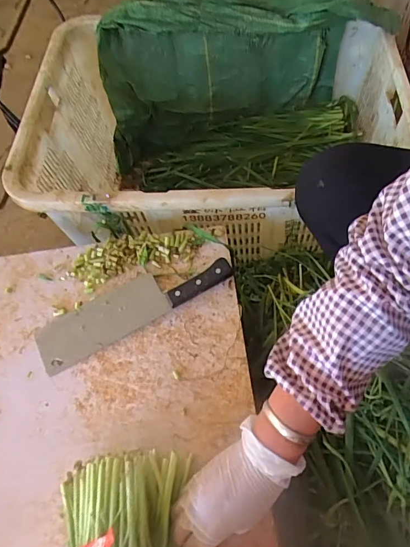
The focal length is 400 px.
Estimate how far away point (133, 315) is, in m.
0.544
